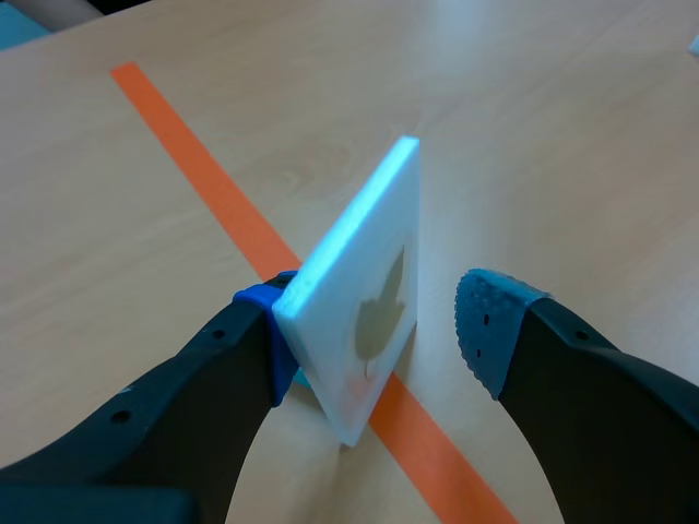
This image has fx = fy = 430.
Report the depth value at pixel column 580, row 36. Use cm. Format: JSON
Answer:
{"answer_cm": 30.9}
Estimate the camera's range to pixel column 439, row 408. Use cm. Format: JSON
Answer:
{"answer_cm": 16.2}
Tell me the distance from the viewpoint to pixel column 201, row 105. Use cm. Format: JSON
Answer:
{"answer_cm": 29.0}
